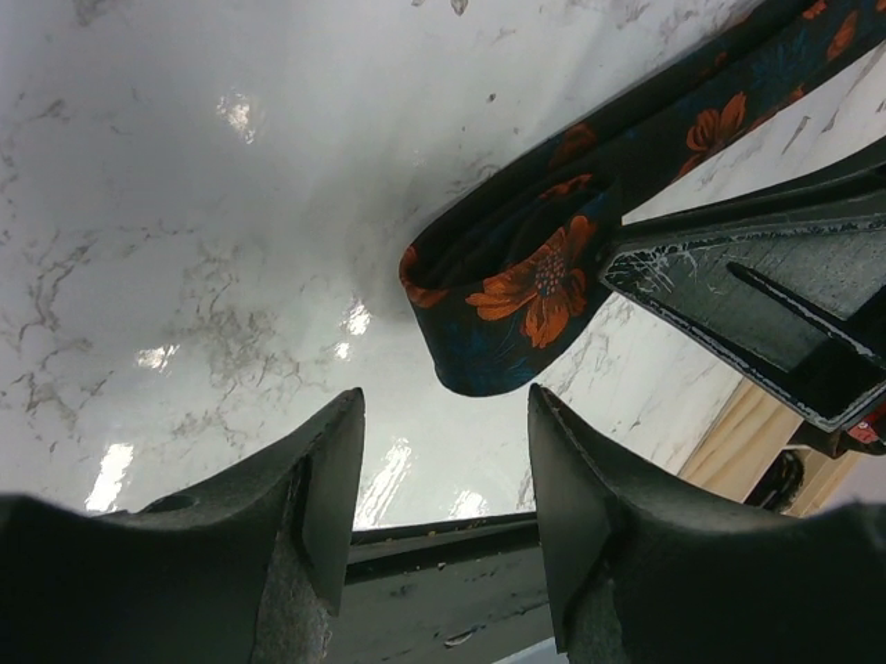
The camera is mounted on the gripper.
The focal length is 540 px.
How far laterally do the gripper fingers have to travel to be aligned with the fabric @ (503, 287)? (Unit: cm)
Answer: right by 1.5 cm
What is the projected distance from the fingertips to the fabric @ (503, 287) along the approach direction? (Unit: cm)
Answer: 1.9 cm
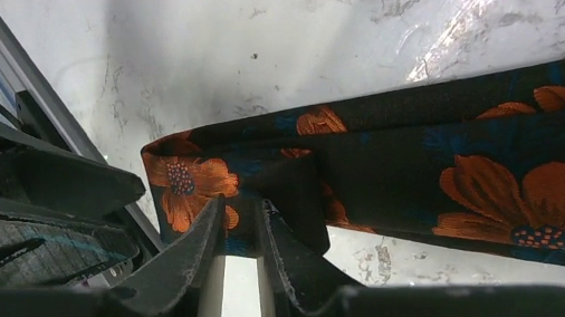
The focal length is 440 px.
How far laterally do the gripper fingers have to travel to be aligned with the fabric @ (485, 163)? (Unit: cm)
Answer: right by 5.8 cm
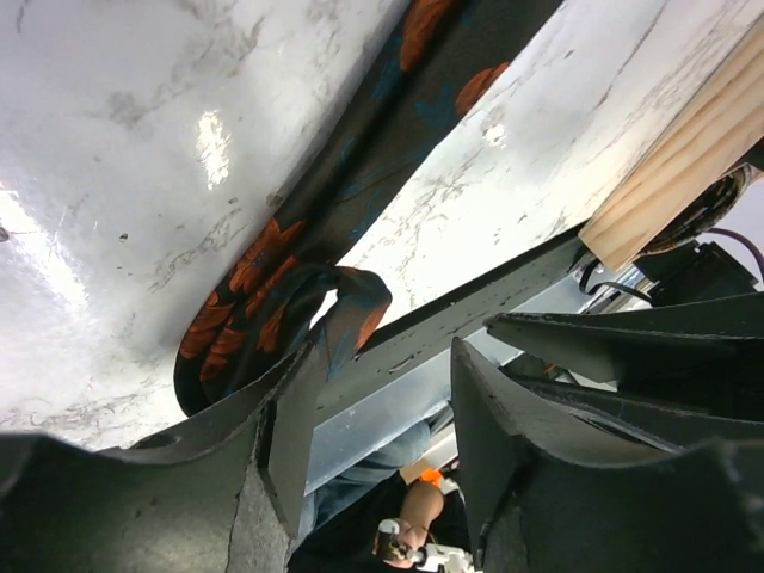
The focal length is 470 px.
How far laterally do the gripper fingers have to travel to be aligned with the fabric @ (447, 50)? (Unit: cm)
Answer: right by 1.7 cm
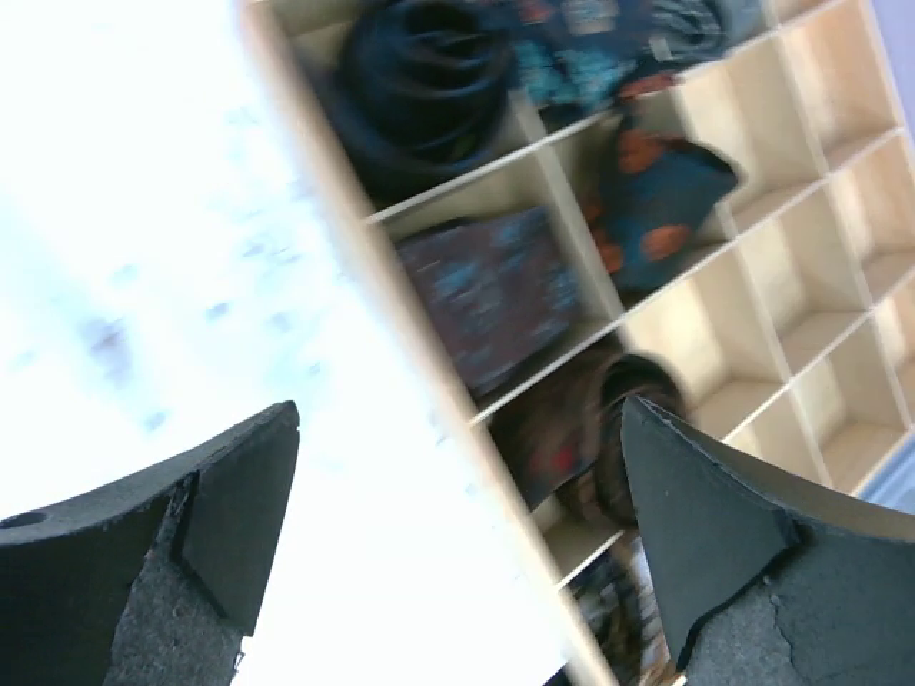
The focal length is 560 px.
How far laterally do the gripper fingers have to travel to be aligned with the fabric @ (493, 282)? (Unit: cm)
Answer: right by 1.5 cm
